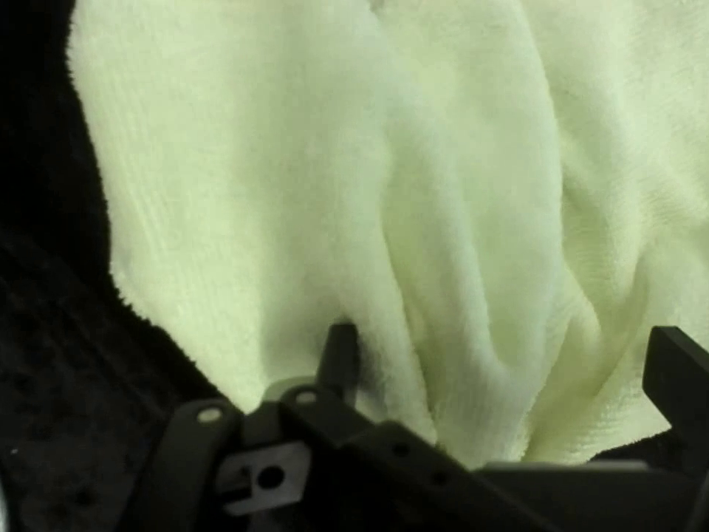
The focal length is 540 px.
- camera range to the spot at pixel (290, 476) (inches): 4.6
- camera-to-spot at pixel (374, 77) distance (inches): 5.8
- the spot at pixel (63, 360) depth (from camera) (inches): 7.5
